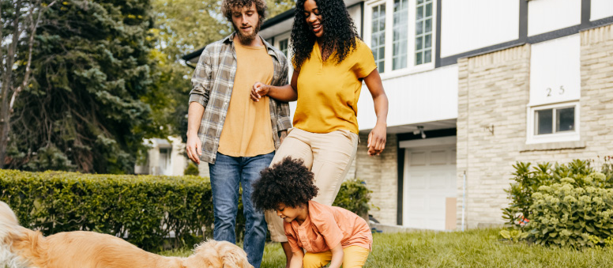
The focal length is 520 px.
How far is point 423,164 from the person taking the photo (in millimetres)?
16227

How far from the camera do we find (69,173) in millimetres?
7877

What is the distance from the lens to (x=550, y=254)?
5587 mm

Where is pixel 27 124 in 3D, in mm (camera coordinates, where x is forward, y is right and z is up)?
(19140, -10319, 350)

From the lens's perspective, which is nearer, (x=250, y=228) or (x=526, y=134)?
(x=250, y=228)

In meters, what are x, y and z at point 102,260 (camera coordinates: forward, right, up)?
(3.15, -1.24, -0.77)

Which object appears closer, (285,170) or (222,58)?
(285,170)

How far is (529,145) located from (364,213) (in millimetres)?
4083

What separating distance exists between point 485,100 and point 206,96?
9862 millimetres

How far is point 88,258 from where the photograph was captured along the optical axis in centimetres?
311

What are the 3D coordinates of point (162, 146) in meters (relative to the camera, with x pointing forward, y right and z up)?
(47.27, -13.14, -1.15)

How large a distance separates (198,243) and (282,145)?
5.16m

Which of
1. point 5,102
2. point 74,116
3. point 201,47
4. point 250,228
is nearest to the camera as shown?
point 250,228

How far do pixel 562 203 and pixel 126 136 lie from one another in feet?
57.7

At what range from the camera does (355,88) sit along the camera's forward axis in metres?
3.87

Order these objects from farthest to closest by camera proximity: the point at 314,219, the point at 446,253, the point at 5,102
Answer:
the point at 5,102 → the point at 446,253 → the point at 314,219

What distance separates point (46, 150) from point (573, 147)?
16.5m

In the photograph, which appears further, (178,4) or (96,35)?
(178,4)

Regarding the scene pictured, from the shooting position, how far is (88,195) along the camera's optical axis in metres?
7.37

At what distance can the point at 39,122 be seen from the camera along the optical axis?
19.0 m

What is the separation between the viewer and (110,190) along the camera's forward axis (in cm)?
750

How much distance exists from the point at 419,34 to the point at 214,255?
12186 millimetres

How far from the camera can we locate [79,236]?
3199 mm
